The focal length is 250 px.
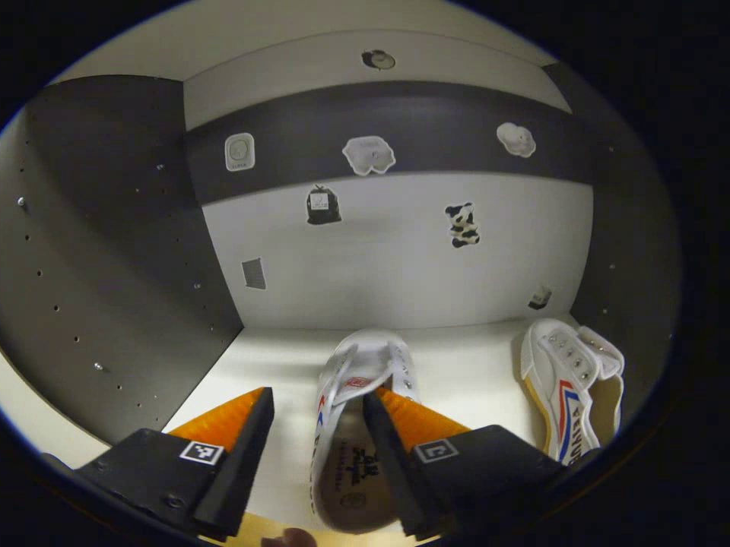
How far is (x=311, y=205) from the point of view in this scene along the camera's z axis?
0.766 feet

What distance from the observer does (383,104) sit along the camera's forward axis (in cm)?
17.8

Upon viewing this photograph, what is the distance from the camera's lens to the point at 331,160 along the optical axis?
20.9cm

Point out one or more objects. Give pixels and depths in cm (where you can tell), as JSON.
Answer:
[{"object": "pale shelf floor", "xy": [477, 372], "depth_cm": 23.7}, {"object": "shoe cabinet", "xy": [104, 251]}, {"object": "white shoe", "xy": [341, 448]}]

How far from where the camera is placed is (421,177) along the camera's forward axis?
216 millimetres

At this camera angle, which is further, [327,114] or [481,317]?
[481,317]

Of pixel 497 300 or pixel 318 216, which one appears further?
pixel 497 300

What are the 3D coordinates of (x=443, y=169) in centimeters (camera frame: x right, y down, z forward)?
(8.2, -11.4, 21.0)

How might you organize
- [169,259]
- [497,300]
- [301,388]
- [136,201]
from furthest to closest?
[497,300]
[301,388]
[169,259]
[136,201]

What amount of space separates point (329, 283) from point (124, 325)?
0.225 m

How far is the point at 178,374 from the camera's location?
178mm

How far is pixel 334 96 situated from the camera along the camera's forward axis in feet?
0.569

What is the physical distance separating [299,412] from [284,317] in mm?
150

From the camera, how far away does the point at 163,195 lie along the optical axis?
0.172 m

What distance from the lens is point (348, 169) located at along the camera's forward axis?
0.214m

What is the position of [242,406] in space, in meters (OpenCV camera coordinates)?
(-0.064, 0.086, 0.104)

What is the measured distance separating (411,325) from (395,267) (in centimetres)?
9.9

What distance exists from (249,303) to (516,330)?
38.1 centimetres
